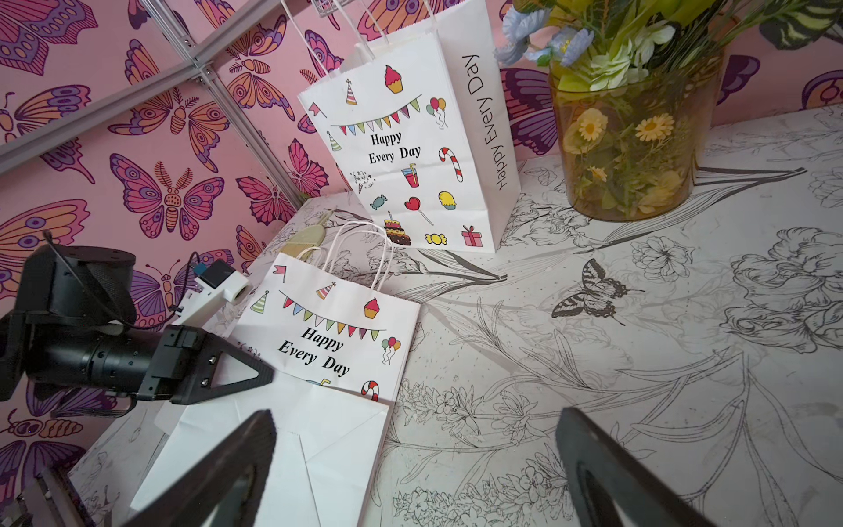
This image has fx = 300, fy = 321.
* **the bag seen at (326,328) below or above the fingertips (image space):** Above.
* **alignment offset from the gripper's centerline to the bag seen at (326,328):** Left 4.5 inches and down 6.0 inches.
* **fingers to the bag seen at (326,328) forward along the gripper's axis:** 9.3 inches.
